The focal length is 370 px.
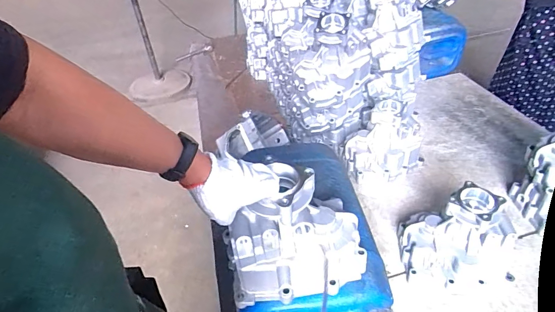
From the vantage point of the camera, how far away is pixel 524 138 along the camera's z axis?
1145mm

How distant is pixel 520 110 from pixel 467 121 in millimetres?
220

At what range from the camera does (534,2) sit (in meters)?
1.124

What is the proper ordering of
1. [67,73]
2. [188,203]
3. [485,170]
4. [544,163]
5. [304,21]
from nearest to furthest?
[67,73] < [544,163] < [485,170] < [304,21] < [188,203]

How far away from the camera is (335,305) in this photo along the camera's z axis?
604mm

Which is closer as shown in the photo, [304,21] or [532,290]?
[532,290]

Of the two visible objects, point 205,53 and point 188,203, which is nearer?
point 188,203

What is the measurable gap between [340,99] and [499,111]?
2.094 ft

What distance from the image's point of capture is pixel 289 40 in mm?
1231

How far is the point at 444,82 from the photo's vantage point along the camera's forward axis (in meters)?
1.490

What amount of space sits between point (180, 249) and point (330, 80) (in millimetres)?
908

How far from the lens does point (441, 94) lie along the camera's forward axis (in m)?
1.428

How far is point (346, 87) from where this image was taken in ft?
3.492

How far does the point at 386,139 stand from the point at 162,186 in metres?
1.104

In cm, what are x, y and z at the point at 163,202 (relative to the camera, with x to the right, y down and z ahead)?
(-52.0, 21.2, 166.4)

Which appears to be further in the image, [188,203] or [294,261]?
[188,203]

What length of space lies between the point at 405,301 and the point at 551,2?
38.20 inches

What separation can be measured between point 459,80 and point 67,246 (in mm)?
1585

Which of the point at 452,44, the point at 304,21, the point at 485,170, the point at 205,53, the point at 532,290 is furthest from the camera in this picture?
the point at 205,53

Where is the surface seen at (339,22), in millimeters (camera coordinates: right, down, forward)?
(178, -383, 1054)

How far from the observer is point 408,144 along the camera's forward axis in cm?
108.6

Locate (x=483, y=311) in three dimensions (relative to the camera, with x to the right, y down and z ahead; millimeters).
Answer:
(426, 323, 758)

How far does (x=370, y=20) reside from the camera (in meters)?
1.202
